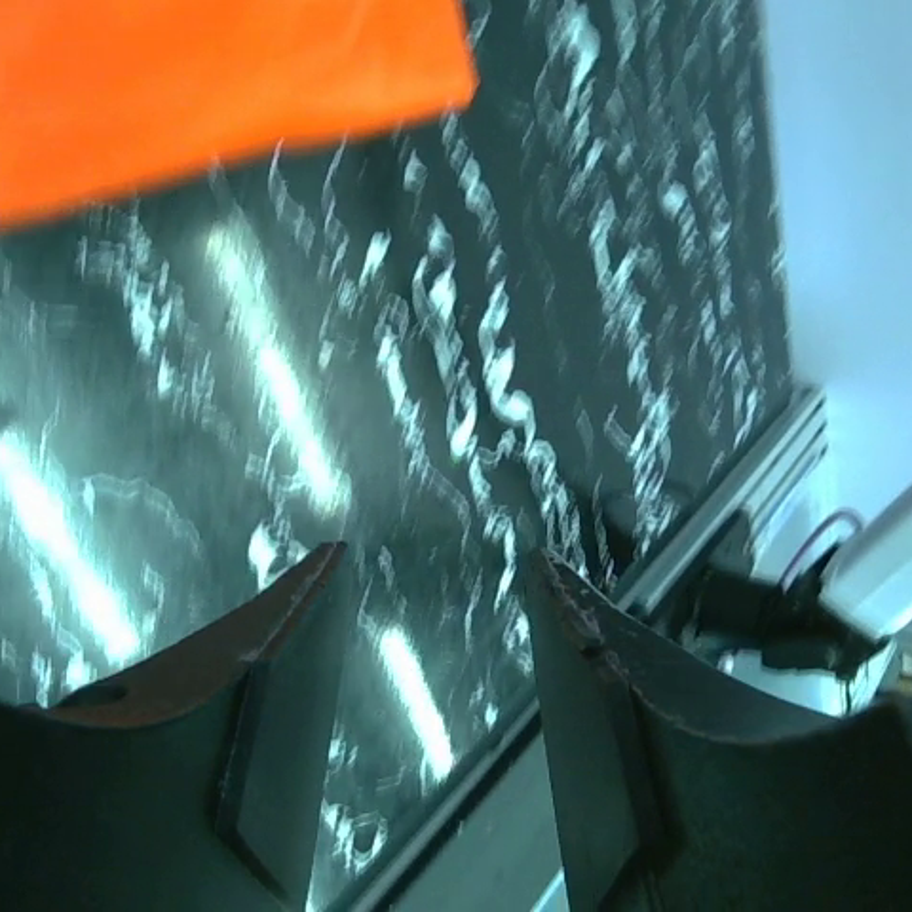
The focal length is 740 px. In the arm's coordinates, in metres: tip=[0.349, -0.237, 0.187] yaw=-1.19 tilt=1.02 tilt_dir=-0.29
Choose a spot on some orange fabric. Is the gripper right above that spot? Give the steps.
Orange fabric: pixel (35, 109)
Where the gripper would land: (96, 464)
Offset right in the picture ≈ -0.021 m
Offset up in the picture ≈ 0.115 m
Picture right, in the arm's axes = (cos(yaw), sin(yaw)) = (cos(-1.19), sin(-1.19)) = (0.372, -0.928)
Picture up, in the arm's axes = (-sin(yaw), cos(yaw)) = (0.928, 0.372)
Move = offset right × picture right + offset up × picture up = -0.021 × (0.372, -0.928) + 0.115 × (0.928, 0.372) = (0.099, 0.062) m
New position = tip + move = (0.349, -0.237) + (0.099, 0.062) = (0.448, -0.175) m
Length of the move = √(0.099² + 0.062²) = 0.117 m
Lined up (within 0.02 m)? 0.117 ≥ 0.02, so no
